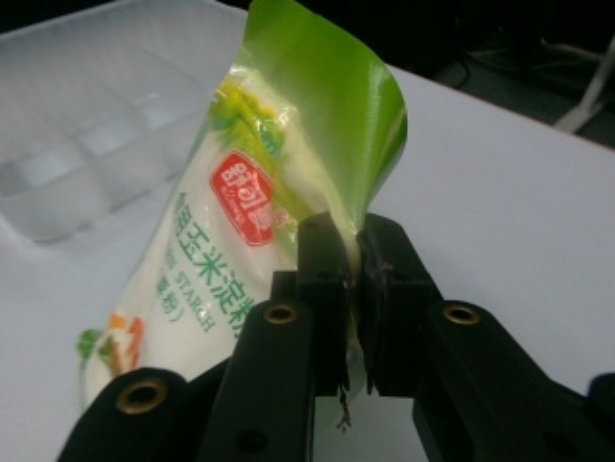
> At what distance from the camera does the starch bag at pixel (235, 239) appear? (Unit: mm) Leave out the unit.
132
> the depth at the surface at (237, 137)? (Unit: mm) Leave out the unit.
155
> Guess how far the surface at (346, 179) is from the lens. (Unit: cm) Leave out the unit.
10.7
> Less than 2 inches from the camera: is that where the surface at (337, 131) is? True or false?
False
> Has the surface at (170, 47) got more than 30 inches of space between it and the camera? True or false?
False
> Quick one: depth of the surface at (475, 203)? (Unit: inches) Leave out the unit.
12.3
